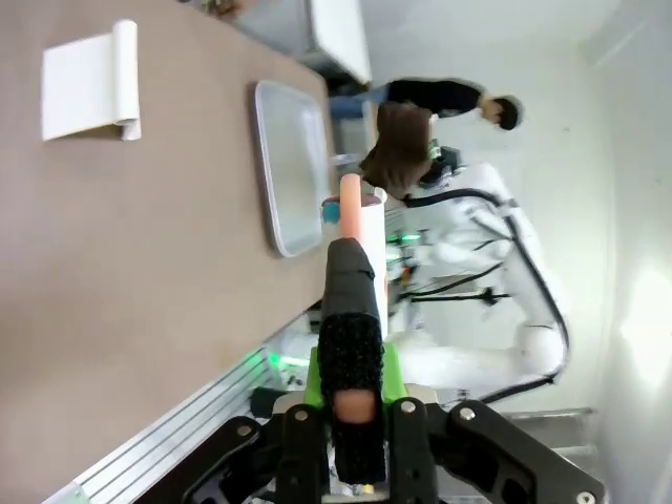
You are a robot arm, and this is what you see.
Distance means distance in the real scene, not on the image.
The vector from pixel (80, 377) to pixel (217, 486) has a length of 36 cm.
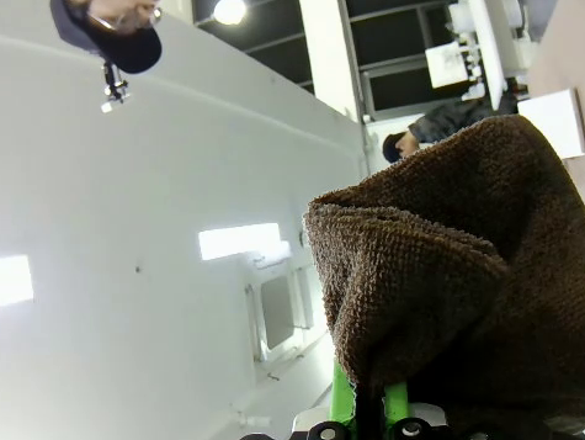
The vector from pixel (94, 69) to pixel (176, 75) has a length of 68 cm.
